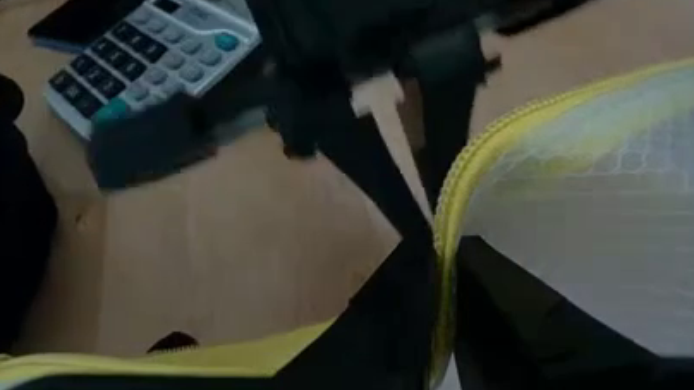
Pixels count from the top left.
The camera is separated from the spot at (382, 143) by 19 cm.
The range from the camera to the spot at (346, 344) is 6 cm.
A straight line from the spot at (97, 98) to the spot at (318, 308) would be 20 cm long.
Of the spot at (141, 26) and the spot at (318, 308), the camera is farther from the spot at (141, 26).
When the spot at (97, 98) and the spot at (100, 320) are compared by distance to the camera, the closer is the spot at (100, 320).
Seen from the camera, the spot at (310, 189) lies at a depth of 29 cm.
